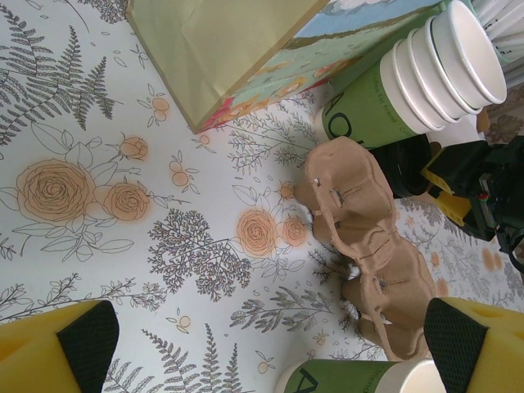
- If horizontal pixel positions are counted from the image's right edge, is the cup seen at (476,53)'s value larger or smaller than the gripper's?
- Smaller.
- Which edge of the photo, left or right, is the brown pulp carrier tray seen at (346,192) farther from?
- Left.
